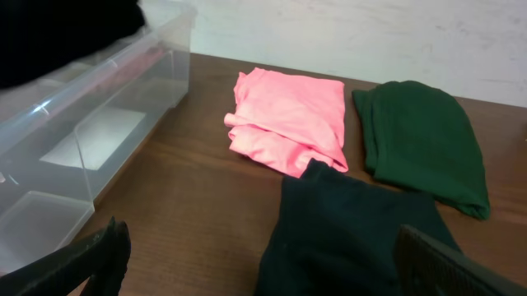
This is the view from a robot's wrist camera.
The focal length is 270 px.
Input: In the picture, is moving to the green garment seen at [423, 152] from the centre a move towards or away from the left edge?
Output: away from
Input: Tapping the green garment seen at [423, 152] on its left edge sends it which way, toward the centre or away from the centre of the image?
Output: away from the centre
